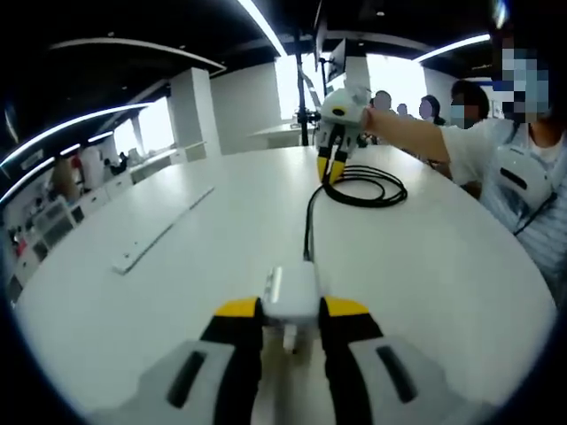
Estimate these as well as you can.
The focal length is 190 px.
### closest to cam between the spot at pixel 223,92 and the spot at pixel 305,214?
spot at pixel 305,214

### Which one is less deep in the scene, the spot at pixel 141,131 or the spot at pixel 218,357?
spot at pixel 218,357

### What is the Euclidean distance between the spot at pixel 223,92 and the spot at pixel 218,357, in cm? Digits only.
561.3

### The spot at pixel 199,186 and the spot at pixel 411,193: which one is nearer to the camera?
spot at pixel 411,193

### Estimate the distance between the camera and the spot at pixel 427,268. [cm] Digits only.
13.9

### Estimate the true distance between the spot at pixel 427,268 and the spot at pixel 199,186. [cm] Digits only.
50.3

